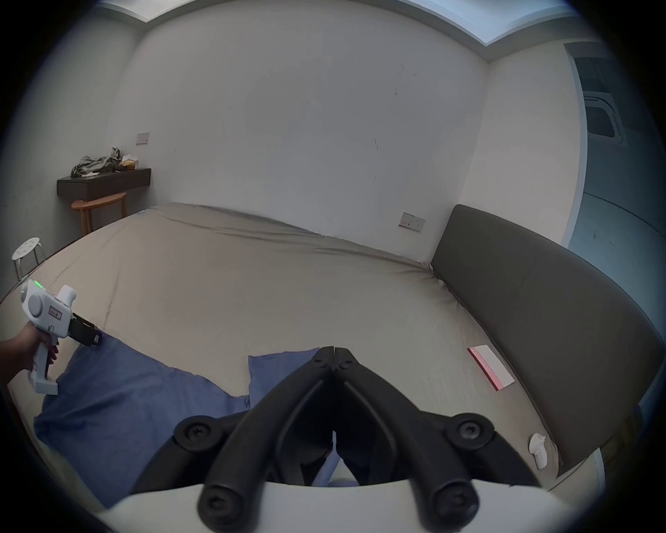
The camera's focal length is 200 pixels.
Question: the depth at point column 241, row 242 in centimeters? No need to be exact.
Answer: 86

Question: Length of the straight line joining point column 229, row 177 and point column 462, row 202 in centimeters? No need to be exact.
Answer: 158

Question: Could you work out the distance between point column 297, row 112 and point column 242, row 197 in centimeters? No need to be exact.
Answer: 64

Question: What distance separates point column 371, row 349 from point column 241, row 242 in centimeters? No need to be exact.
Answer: 72

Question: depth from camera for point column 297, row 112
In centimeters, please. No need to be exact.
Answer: 93

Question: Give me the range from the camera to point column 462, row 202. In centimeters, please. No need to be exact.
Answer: 114

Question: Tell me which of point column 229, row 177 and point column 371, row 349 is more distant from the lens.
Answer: point column 229, row 177

